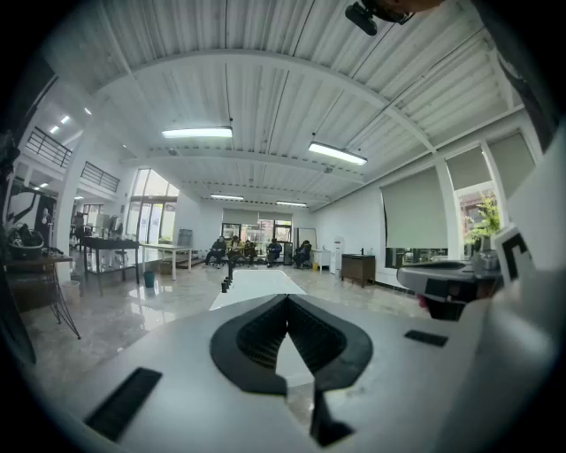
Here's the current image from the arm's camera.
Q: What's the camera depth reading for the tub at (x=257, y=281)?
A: 1.60 m.
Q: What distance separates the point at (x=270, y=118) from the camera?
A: 1.88 m.
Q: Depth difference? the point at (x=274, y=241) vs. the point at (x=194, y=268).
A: 1.91 m.
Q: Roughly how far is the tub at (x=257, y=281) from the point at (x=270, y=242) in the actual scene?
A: 4.47 m.
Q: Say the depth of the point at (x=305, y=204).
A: 5.58 m.
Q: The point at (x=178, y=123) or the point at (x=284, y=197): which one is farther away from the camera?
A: The point at (x=284, y=197).
